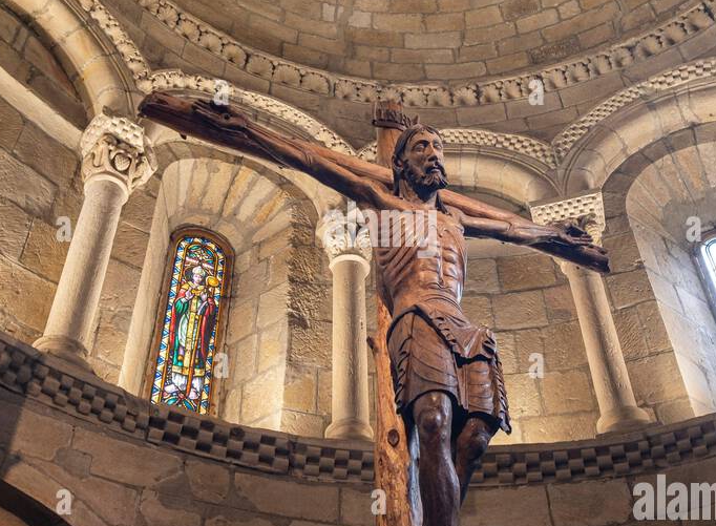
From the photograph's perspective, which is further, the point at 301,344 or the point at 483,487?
the point at 301,344

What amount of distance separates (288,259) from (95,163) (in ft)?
6.05

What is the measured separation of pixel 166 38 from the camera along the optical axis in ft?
29.6

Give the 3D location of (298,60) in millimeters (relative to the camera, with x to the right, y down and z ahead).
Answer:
(-630, -2159, 9855)

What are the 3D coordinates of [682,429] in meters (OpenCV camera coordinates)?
(2.18, 1.12, 6.08)

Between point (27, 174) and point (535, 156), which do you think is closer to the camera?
point (27, 174)

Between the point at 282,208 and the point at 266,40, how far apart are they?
7.40 feet

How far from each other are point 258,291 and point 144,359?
127 cm

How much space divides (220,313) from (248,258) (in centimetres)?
69

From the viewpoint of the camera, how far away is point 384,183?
4.62m

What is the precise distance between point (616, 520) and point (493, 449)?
2.94 ft

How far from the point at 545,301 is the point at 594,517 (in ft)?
8.61

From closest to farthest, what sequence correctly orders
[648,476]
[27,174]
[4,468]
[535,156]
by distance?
[4,468], [648,476], [27,174], [535,156]

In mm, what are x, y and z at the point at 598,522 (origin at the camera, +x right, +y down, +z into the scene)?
(1555, 1674, 5861)

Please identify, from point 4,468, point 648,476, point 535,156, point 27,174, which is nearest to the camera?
point 4,468

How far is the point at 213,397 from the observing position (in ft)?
24.2

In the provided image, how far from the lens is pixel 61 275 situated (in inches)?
268

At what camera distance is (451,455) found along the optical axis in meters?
3.68

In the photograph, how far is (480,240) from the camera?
8815 millimetres

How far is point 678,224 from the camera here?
347 inches

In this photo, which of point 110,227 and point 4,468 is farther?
point 110,227

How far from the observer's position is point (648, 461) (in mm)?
6065

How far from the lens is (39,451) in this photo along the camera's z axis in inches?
208
